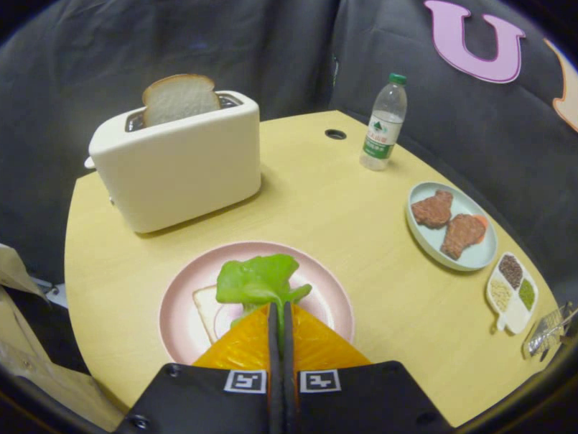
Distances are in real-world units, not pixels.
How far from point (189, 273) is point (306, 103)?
73.9 cm

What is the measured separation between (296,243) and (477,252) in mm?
311

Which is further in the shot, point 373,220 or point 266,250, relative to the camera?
point 373,220

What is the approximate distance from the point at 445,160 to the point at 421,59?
0.326 meters

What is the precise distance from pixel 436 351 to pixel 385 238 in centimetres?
20.7

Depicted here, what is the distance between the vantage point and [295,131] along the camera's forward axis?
20.89 inches

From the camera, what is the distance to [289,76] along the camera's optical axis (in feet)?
2.085

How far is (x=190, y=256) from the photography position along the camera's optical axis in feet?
0.910

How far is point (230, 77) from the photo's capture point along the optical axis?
1.914ft

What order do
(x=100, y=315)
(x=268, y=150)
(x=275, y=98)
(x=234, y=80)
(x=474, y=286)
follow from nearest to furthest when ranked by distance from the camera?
(x=100, y=315) < (x=474, y=286) < (x=268, y=150) < (x=234, y=80) < (x=275, y=98)

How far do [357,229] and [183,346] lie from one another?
0.288m

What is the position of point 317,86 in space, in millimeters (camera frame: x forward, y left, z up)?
(691, -99, 515)

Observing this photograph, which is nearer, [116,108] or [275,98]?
[116,108]

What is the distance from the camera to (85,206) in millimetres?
311

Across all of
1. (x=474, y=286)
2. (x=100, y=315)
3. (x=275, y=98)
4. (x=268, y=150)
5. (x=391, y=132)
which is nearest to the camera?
(x=100, y=315)

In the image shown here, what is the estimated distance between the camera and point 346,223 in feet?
1.130

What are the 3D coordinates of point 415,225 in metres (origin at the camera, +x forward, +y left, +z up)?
(0.314, -0.188, -0.015)

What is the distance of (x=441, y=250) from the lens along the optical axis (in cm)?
30.5

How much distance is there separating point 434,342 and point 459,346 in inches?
1.95

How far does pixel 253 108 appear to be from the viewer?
24.6 cm

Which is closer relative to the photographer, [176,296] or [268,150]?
[176,296]

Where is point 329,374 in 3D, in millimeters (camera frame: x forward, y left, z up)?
(63, -14, -63)

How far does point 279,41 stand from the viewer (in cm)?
52.5
